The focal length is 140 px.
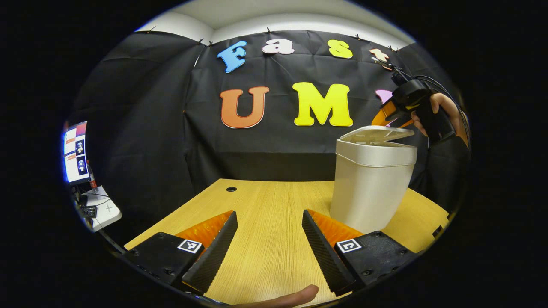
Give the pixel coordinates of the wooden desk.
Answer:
(265, 205)

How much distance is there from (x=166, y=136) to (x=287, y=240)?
31.41 inches

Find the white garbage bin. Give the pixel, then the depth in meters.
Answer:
(371,184), 0.217 meters

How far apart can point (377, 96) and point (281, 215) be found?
0.93m

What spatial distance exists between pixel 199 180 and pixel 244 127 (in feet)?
1.56

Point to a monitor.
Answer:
(75,152)

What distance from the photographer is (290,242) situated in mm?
278

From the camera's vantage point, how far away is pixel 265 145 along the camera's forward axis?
2.399 ft

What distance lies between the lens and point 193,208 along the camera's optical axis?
0.41m

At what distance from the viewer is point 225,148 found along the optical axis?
28.88 inches

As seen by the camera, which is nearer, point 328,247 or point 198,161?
point 328,247

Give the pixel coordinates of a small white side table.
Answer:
[102, 208]

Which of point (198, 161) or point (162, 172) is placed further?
point (198, 161)

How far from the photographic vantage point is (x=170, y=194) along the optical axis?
60.2cm

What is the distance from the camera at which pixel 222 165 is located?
75.5 centimetres

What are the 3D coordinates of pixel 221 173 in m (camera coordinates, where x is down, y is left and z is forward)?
(0.113, 0.314, 0.772)

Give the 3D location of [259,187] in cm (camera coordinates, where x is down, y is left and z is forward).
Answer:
(17.3, 7.2, 67.0)

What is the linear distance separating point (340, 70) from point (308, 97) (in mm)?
342

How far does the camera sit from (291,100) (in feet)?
2.29

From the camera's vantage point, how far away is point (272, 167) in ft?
2.46

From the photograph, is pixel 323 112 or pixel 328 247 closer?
pixel 328 247
